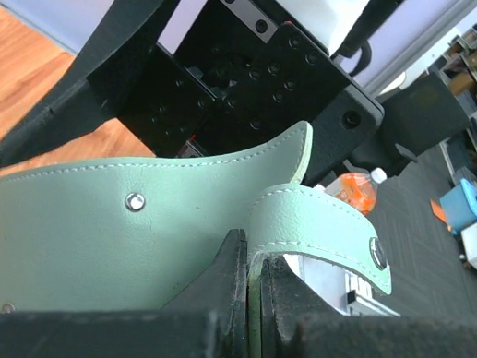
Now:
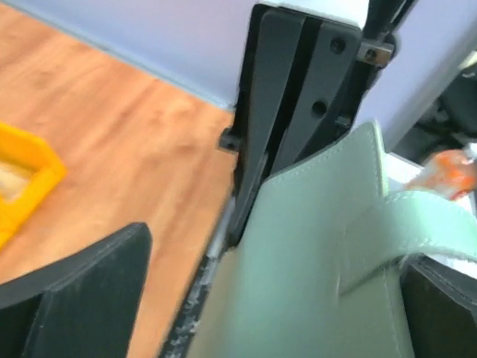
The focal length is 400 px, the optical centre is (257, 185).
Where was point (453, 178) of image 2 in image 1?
[358, 198]
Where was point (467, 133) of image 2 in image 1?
[354, 163]
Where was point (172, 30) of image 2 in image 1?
[91, 3]
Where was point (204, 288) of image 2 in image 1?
hidden
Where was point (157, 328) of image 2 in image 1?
hidden
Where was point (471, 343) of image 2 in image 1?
on the gripper
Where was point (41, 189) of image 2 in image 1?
out of view
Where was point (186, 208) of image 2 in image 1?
hidden
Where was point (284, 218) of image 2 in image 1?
moved
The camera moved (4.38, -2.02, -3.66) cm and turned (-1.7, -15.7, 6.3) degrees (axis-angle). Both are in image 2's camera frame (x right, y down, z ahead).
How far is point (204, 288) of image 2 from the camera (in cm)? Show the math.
In image 1: hidden, so can't triangulate
Depth ≈ 64.3 cm
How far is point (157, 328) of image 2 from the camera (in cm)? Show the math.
In image 1: hidden, so can't triangulate
Depth ≈ 57.9 cm
